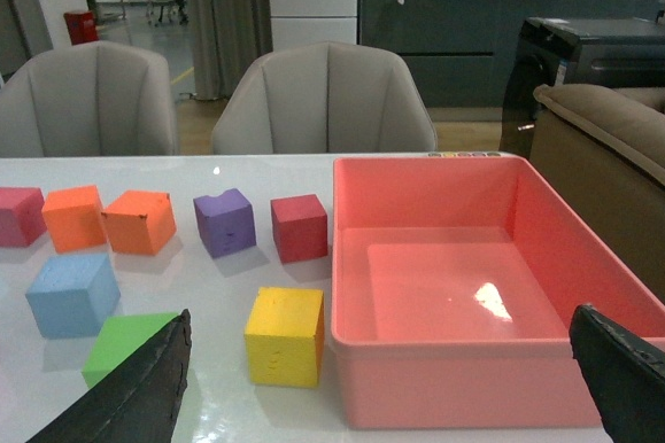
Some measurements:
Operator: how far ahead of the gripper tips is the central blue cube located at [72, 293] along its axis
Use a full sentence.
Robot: Looking down the gripper's axis, the fingertips are behind the central blue cube located at [72, 293] by 26.4 cm.
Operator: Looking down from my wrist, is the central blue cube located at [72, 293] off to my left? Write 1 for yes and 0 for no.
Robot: 1
